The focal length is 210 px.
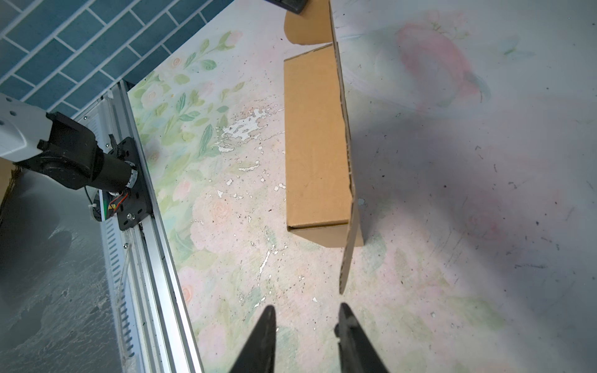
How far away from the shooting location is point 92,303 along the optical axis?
379mm

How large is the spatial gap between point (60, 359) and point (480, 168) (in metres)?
0.719

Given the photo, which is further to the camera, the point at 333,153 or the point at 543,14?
the point at 543,14

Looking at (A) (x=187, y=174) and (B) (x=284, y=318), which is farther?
(A) (x=187, y=174)

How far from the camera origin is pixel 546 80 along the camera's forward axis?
0.272 metres

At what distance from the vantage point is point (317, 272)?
28.3 centimetres

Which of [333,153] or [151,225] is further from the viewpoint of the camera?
[151,225]

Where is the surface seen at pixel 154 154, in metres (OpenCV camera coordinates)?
(-0.313, -0.077, 0.445)

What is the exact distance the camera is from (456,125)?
0.942 ft

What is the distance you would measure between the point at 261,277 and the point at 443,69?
39.4 cm

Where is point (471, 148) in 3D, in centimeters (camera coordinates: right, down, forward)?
(22.2, -5.5, 27.3)

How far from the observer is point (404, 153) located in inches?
11.66

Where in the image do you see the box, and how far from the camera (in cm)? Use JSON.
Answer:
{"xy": [314, 145], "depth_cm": 15.9}

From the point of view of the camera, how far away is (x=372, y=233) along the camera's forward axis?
0.277 m

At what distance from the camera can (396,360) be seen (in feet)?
0.767

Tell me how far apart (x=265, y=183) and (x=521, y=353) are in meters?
0.350

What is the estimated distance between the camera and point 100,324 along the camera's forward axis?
0.361 metres

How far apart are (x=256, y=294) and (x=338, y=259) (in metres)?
0.126
